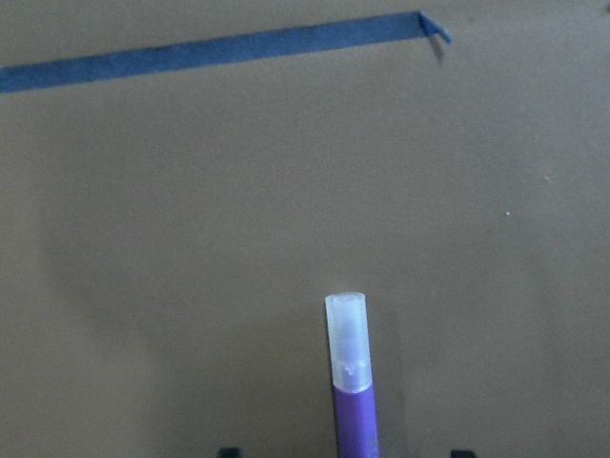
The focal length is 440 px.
Please tell me the depth of the spot at pixel (560, 176) as seen from the camera.
17.4 cm or so.
does the spot at pixel (585, 81) exceed 40 cm in distance from the camera
No.
Depth reading at the spot at pixel (97, 177)?
About 17.9 cm from the camera.
